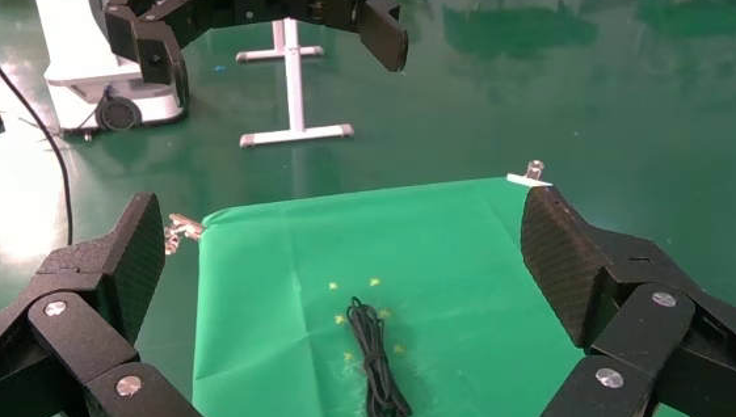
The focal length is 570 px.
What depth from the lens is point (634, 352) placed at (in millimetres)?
93

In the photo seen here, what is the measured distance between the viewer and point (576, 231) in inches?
5.13

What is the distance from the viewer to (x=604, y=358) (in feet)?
0.299

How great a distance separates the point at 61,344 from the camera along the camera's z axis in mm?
88

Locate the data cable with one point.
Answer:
[374,365]

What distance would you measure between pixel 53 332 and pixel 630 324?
0.095 metres

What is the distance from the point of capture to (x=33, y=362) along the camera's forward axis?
0.090 metres

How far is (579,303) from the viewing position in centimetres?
12.7

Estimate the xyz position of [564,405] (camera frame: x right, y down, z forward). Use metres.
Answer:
(0.026, 0.026, 0.081)

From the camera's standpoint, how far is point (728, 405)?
0.102 m

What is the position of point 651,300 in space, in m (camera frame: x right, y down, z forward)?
(0.049, 0.016, 0.106)

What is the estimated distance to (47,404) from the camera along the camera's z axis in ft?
0.315
